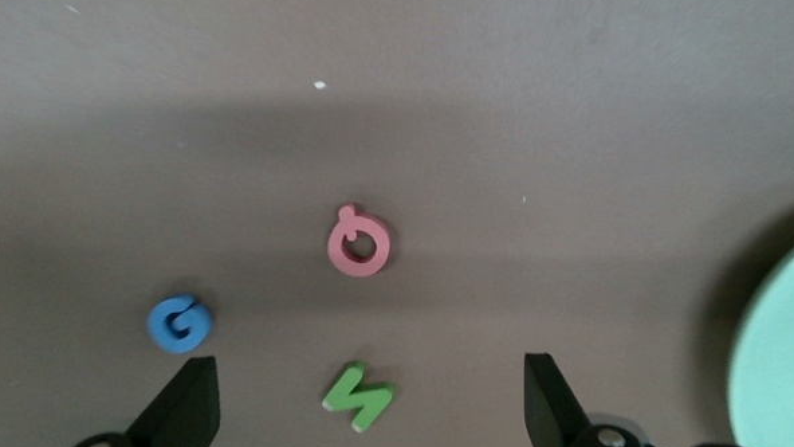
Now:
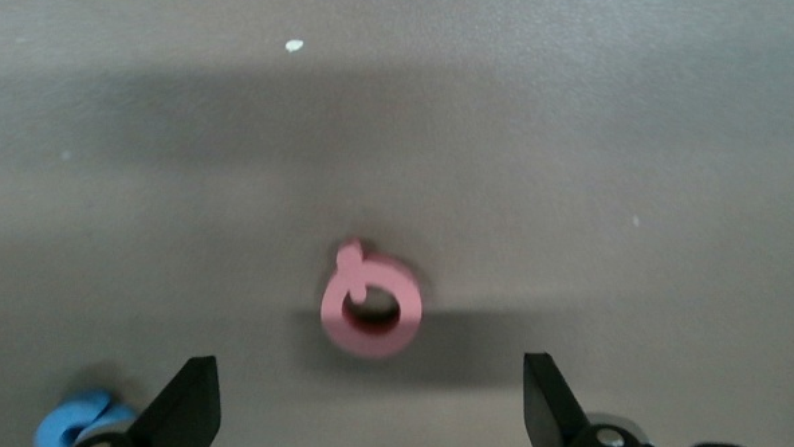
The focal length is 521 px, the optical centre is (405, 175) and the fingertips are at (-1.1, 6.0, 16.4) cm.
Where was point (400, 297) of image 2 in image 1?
[376, 239]
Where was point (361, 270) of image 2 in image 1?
[353, 222]
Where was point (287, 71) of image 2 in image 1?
[315, 100]
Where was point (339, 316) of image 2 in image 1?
[339, 249]
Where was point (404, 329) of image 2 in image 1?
[379, 259]
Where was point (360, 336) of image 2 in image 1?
[351, 262]
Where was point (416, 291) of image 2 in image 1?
[387, 236]
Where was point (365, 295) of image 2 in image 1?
[355, 237]
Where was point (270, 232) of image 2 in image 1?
[298, 196]
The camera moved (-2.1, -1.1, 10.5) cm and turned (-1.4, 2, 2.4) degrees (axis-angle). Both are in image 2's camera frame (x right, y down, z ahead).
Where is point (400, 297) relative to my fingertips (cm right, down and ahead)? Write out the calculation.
Same point in image 1: (376, 239)
Lens distortion: small
With the camera's turn undone = (376, 239) rotated by (1.4, -2, -2.4) degrees = (360, 228)
Shift in y = 228 - 297 = -69 px
Pixels from centre = 228 - 175 = 53 px
Depth = (focal length * move down - pixels from centre * move ahead) / shift = (521 * (-1.1) - 53 * 10.5) / (-69) = (-573.1 - 556.5) / (-69) = -1129.6 / (-69) = 16.4 cm
Right of the camera = (x - centre x) * depth / focal length = (400 - 405) * 16.4 / 521 = -0.2 cm
Down from the camera = (y - centre y) * depth / focal length = (297 - 175) * 16.4 / 521 = 3.8 cm
Offset = (right, down, depth) - fingertips = (-0.2, 3.8, 16.4) - (-1.1, 6.0, 16.4) = (0.9, -2.2, 0.0) cm
Would the fingertips close on that exact spot? no
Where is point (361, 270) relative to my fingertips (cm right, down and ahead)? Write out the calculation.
Same point in image 1: (353, 222)
Lens distortion: small
With the camera's turn undone = (353, 222) rotated by (1.4, -2, -2.4) degrees = (336, 212)
Shift in y = 212 - 270 = -58 px
Pixels from centre = 212 - 175 = 37 px
Depth = (focal length * move down - pixels from centre * move ahead) / shift = (521 * (-1.1) - 37 * 10.5) / (-58) = (-573.1 - 388.5) / (-58) = -961.6 / (-58) = 16.6 cm
Right of the camera = (x - centre x) * depth / focal length = (361 - 405) * 16.6 / 521 = -1.4 cm
Down from the camera = (y - centre y) * depth / focal length = (270 - 175) * 16.6 / 521 = 3.0 cm
Offset = (right, down, depth) - fingertips = (-1.4, 3.0, 16.6) - (-1.1, 6.0, 16.4) = (-0.3, -3.0, 0.2) cm
Would the fingertips close on that exact spot? no
